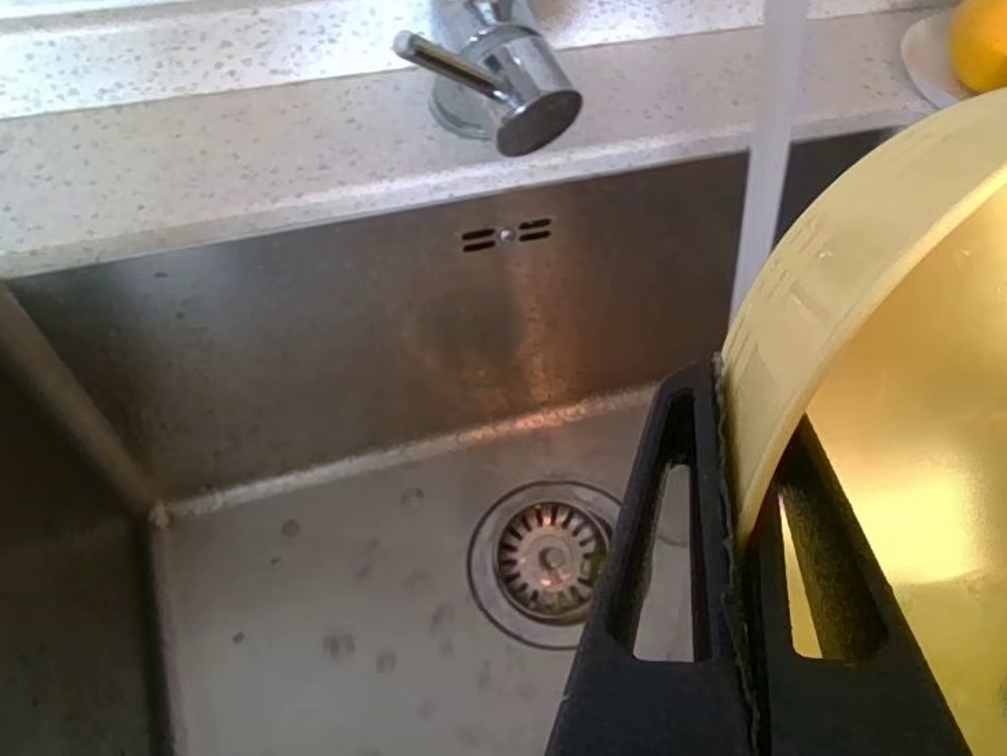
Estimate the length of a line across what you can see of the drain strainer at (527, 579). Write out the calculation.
Actual size ≈ 10.1 cm
Edge pixels: (510, 633), (560, 482)
Apparent size = √((560 − 510)² + (633 − 482)²) = 159 px
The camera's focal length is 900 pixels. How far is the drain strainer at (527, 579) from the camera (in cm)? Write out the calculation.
Depth = focal length × actual size ÷ apparent size = 900 × 10.1 ÷ 159 = 57.2 cm
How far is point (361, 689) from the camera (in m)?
0.500
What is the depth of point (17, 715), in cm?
32.8
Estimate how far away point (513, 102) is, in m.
0.377
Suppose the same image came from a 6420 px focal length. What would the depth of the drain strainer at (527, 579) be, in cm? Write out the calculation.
Depth = focal length × actual size ÷ apparent size = 6420 × 10.1 ÷ 159 = 407.8 cm
